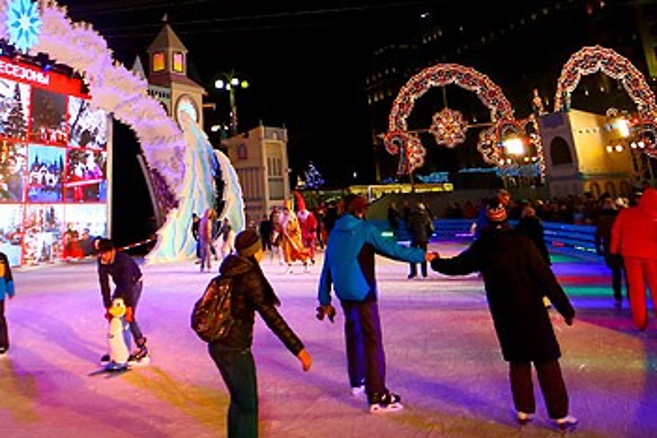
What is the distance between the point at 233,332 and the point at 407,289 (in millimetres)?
9191

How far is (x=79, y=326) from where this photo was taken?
26.6 ft

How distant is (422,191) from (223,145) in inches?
570

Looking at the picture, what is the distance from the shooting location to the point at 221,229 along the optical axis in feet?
53.3

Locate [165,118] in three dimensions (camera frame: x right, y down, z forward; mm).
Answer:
(-5045, -3052, 15403)

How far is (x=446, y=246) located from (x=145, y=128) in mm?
12242

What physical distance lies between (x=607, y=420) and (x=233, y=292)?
10.4 ft

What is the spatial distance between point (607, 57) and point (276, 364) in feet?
60.3

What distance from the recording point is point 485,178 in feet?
140

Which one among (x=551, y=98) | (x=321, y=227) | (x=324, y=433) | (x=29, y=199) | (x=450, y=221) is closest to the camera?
(x=324, y=433)

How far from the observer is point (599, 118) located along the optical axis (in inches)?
1390

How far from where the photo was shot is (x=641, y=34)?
44876 millimetres

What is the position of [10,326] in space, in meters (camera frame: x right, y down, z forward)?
(-5.04, 1.73, 7.91)

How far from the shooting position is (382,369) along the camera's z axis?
499 centimetres

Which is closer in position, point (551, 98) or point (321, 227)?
point (321, 227)

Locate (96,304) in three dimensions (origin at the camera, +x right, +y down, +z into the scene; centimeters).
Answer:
(-454, 164, 1000)

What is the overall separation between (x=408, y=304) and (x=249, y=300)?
7.08m

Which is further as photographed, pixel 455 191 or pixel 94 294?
pixel 455 191

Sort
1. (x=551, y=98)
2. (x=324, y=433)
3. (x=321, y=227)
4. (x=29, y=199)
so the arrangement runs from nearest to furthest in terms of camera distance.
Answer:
(x=324, y=433) < (x=29, y=199) < (x=321, y=227) < (x=551, y=98)

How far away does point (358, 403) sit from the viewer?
5235 millimetres

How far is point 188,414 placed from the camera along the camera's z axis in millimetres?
4814

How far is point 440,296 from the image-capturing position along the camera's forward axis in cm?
1133

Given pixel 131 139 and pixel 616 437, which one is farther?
pixel 131 139
